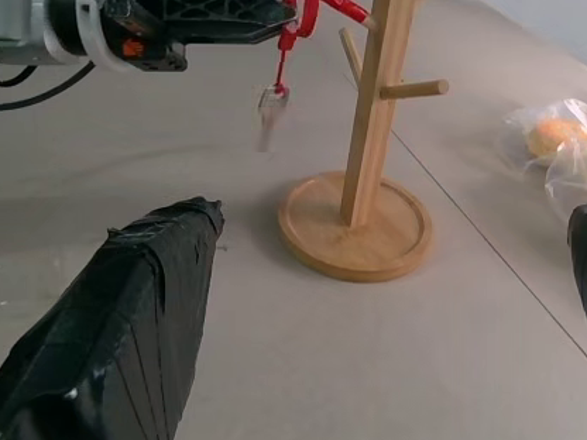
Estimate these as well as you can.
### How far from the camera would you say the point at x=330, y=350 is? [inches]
14.0 inches

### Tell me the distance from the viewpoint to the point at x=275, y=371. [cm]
34.0 centimetres

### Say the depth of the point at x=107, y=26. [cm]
32.4 centimetres

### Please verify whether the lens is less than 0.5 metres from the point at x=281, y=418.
Yes

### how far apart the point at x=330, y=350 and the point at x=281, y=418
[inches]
2.2 inches

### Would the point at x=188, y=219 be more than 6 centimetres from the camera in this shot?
Yes

